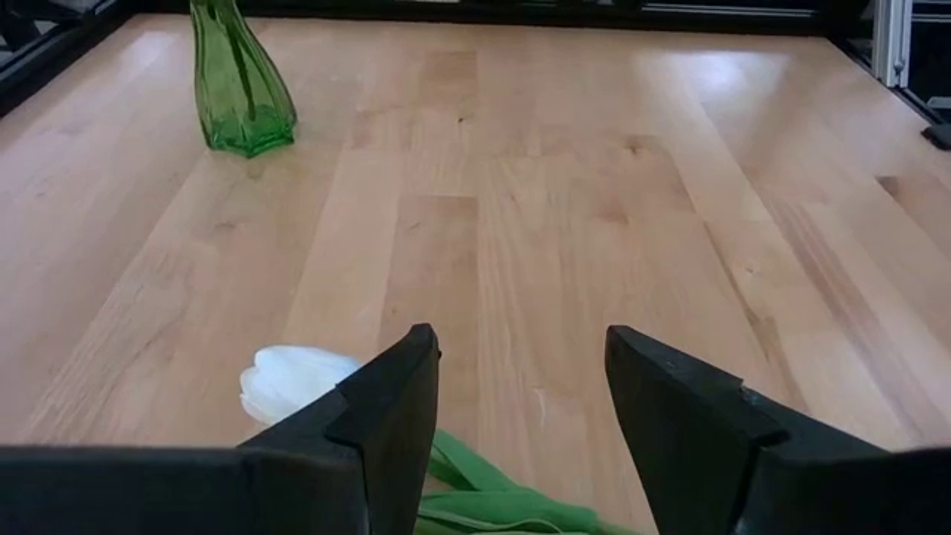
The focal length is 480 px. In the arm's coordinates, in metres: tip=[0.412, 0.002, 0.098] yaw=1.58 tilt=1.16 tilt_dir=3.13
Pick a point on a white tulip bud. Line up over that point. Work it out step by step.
White tulip bud: pixel (299, 381)
Going straight down, the gripper lands at: (498, 509)
Error right in the picture ≈ -0.068 m
Error up in the picture ≈ 0.024 m
Picture right, in the arm's axes = (cos(yaw), sin(yaw)) = (cos(1.58), sin(1.58)) = (-0.009, 1.000)
Picture up, in the arm's axes = (-sin(yaw), cos(yaw)) = (-1.000, -0.009)
Move = error right · picture right + error up · picture up = -0.068 · (-0.009, 1.000) + 0.024 · (-1.000, -0.009) = (-0.023, -0.068) m
New position = tip + move = (0.412, 0.002) + (-0.023, -0.068) = (0.389, -0.066) m
Distance to move = √((-0.023)² + (-0.068)²) = 0.072 m
Lined up before moving (within 0.02 m)? 0.072 ≥ 0.02, so no
